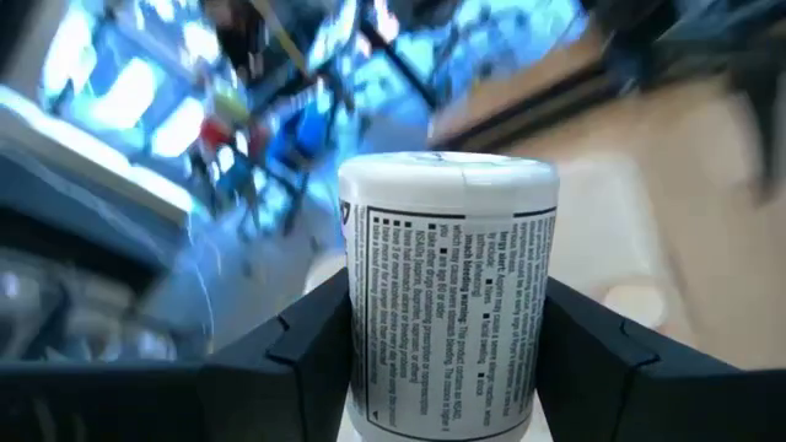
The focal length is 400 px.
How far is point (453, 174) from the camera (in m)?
0.073
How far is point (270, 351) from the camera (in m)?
0.064
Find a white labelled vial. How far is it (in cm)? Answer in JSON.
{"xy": [448, 295], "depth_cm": 7.6}
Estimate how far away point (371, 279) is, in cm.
8.1
